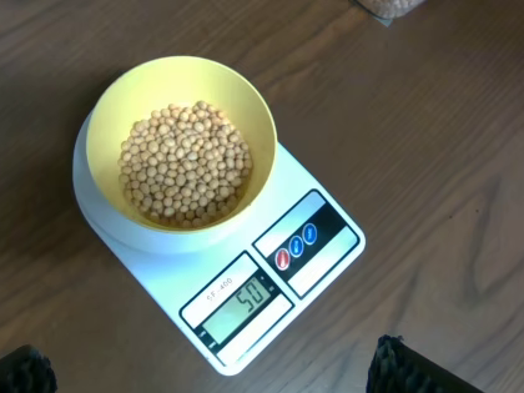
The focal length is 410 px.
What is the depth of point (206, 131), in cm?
29.5
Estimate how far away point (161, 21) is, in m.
0.371
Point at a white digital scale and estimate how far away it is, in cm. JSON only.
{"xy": [231, 288], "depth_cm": 29.6}
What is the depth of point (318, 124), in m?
0.351
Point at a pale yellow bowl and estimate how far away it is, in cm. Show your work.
Position in the image: (181, 80)
Endpoints: (86, 144), (276, 144)
Size in pixels = 276 - 86 = 190 px
Actual size ≈ 11.9 cm
Depth = focal length × actual size / size in pixels = 410 × 11.9 / 190 = 25.7 cm
